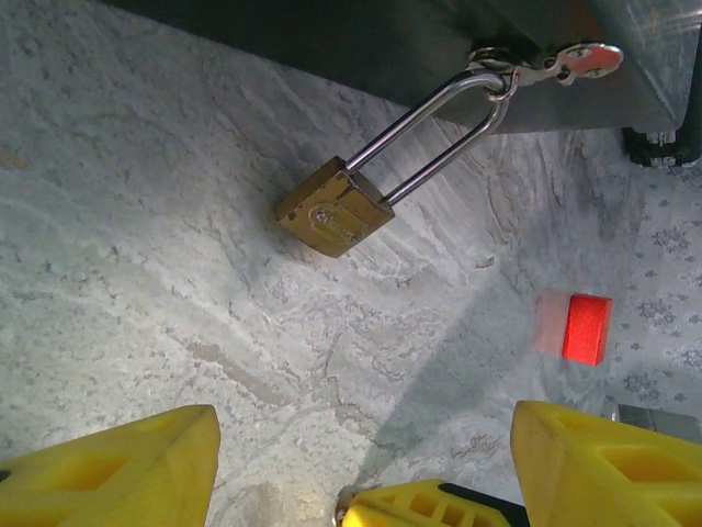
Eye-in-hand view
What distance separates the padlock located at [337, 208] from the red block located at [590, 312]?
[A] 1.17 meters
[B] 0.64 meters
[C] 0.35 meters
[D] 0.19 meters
[C]

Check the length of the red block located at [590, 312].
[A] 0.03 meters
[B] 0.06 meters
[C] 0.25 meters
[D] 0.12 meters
[B]

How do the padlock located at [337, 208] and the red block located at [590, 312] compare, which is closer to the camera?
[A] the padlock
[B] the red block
[A]

